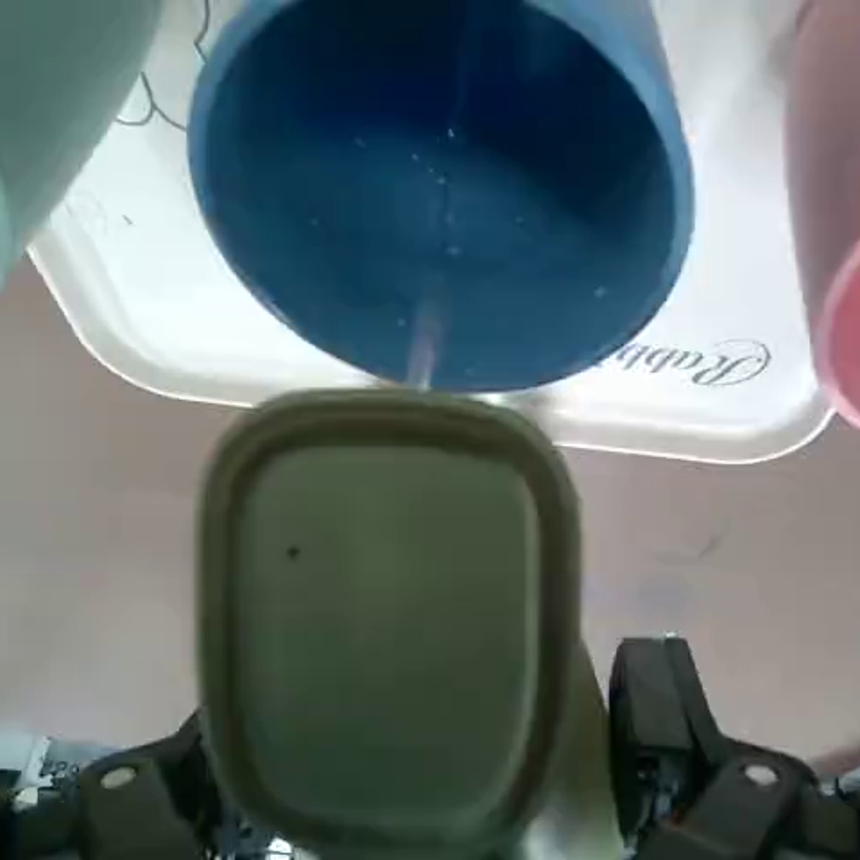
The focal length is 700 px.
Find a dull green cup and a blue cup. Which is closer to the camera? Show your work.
Dull green cup: at (8, 144), depth ~ 11.1 cm
Blue cup: at (438, 178), depth ~ 16.8 cm
Depths: 11.1 < 16.8
Closer to the camera: dull green cup
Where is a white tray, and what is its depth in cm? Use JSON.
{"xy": [688, 384], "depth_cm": 28.5}
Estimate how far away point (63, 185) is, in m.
0.14
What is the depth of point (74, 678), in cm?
72.1
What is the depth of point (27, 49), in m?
0.12
